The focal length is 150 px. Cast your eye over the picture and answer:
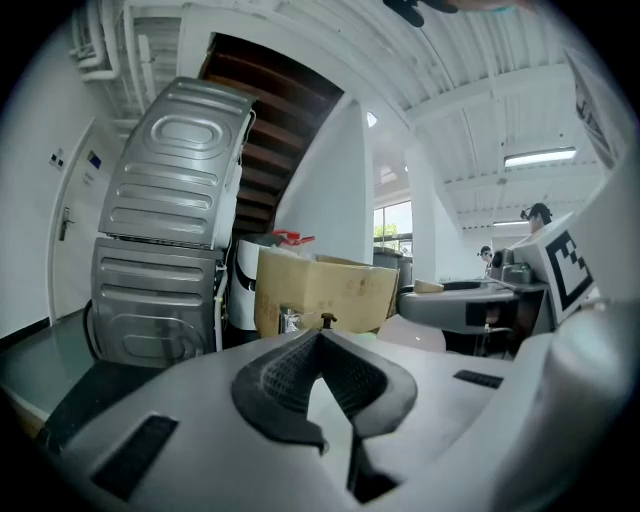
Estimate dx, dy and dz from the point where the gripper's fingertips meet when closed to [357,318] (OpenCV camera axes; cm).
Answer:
(14.1, 19.0, 43.9)

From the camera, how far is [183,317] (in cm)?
41.3

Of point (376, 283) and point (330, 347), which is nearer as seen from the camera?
point (330, 347)

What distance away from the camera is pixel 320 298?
1.465 ft

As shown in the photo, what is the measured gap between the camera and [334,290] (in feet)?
1.544

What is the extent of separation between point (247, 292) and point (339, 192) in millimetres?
1104

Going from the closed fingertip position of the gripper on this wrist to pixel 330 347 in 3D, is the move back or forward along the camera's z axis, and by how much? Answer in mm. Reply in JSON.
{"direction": "back", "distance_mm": 21}

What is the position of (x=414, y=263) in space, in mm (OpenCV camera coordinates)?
(985, 82, 1406)

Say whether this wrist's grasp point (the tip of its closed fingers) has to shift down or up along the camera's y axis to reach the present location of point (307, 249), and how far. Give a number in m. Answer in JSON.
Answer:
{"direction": "up", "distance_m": 0.083}

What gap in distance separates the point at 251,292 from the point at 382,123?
2108 millimetres

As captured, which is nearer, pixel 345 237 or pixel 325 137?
pixel 345 237

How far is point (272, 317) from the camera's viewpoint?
0.552 meters

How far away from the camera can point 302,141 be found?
1462mm

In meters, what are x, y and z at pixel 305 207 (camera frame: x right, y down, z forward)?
(-0.148, -0.532, 1.620)

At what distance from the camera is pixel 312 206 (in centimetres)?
150.2

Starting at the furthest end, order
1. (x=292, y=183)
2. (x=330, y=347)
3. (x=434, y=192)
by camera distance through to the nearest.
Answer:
(x=292, y=183) → (x=434, y=192) → (x=330, y=347)

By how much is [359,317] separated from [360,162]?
1.067 meters

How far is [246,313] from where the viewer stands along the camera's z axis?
1.113 m

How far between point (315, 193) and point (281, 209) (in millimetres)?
937

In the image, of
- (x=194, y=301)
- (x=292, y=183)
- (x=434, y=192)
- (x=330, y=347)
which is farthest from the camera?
(x=292, y=183)

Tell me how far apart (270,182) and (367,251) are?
1.488 m

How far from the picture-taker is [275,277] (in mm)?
564

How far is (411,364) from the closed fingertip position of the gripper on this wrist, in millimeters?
67

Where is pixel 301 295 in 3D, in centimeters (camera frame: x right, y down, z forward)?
(-5.1, 11.7, 43.3)

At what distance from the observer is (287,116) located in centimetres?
115.5

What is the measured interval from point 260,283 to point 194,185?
0.521 metres

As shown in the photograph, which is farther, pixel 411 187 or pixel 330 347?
pixel 411 187
